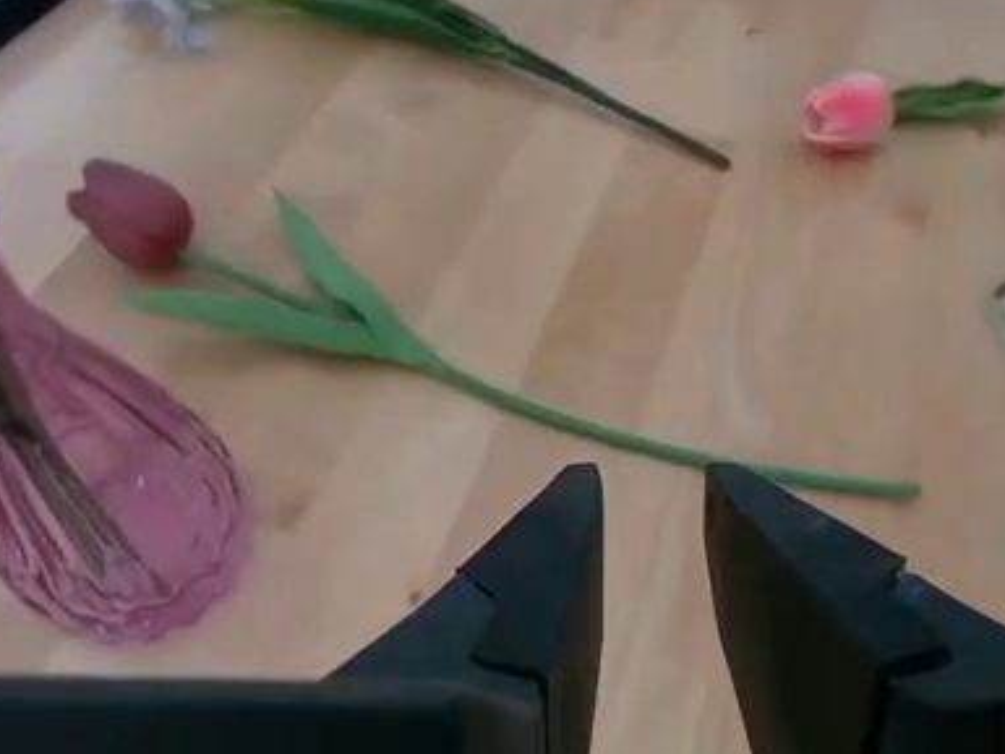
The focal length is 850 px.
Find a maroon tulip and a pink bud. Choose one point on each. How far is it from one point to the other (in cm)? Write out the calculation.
Maroon tulip: at (129, 215), depth ≈ 32.4 cm
Pink bud: at (847, 110), depth ≈ 40.0 cm
Offset in the image plane ≈ 30.8 cm
Depth offset = 40.0 - 32.4 = 7.6 cm
Total distance = sqrt(offset in the image plane^2 + depth offset^2) = sqrt(30.8^2 + 7.6^2) = 31.7 cm
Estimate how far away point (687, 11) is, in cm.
49.0
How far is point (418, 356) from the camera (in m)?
0.326
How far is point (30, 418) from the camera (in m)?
0.187
